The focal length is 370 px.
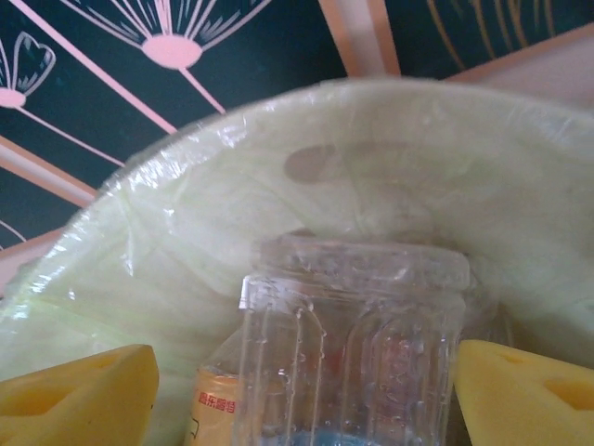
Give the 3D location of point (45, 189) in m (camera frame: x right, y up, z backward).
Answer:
(-0.284, 0.043, -0.409)

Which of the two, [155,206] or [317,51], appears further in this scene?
[317,51]

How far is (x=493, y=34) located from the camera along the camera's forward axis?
296 millimetres

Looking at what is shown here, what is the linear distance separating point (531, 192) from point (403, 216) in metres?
0.062

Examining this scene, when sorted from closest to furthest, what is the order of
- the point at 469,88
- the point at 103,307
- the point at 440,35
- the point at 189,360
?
the point at 469,88 < the point at 103,307 < the point at 189,360 < the point at 440,35

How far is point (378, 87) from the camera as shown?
0.115 m

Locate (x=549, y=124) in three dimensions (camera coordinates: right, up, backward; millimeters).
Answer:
(64, 26, -92)

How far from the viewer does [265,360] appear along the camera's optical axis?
0.149m

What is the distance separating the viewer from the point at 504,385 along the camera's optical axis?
2.83 inches

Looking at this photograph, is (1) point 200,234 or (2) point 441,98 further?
(1) point 200,234

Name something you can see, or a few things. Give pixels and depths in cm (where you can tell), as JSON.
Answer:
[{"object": "clear ribbed bottle", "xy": [357, 343]}, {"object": "orange-labelled bottle", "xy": [212, 409], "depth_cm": 14.3}]

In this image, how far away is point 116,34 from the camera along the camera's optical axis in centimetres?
26.4

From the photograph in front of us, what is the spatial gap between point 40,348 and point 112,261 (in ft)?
0.149

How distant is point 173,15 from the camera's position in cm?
25.6

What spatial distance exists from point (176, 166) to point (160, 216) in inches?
1.12

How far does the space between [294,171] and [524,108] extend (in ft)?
0.300

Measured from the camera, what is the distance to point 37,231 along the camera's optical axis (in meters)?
0.484

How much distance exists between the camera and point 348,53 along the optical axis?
0.978 ft
